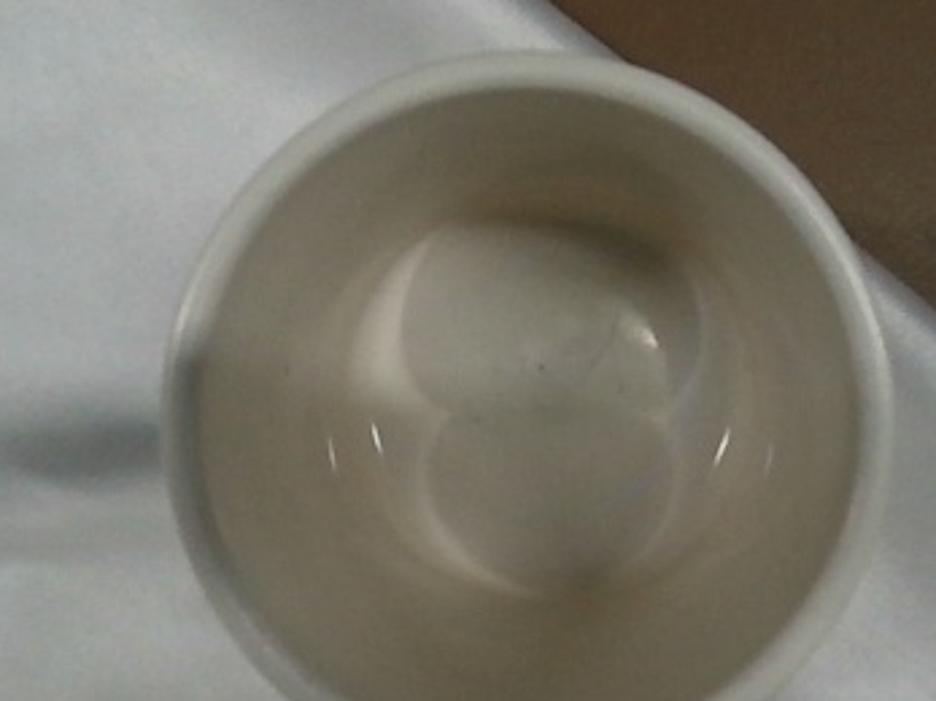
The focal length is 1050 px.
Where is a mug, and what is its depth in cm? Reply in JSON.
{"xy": [527, 381], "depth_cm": 17.8}
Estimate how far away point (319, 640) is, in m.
0.14
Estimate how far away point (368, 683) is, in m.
0.14
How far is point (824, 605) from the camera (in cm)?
15.8
